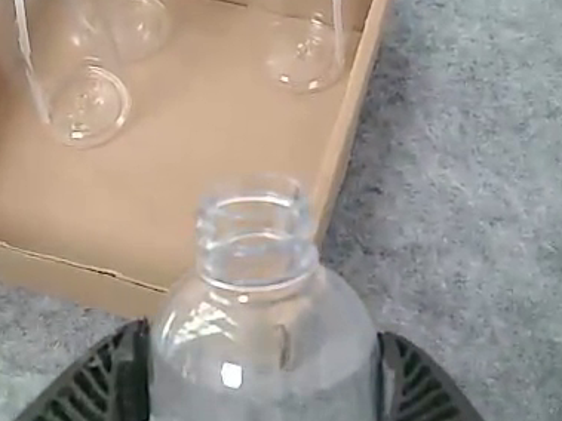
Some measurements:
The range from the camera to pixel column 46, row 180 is 26.8 centimeters.
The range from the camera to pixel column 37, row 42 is 27.4 centimeters.
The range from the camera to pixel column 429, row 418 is 10.7 centimeters.
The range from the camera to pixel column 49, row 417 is 10.4 centimeters.
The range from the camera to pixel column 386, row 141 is 27.9 centimeters.
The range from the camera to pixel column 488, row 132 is 28.0 centimeters.
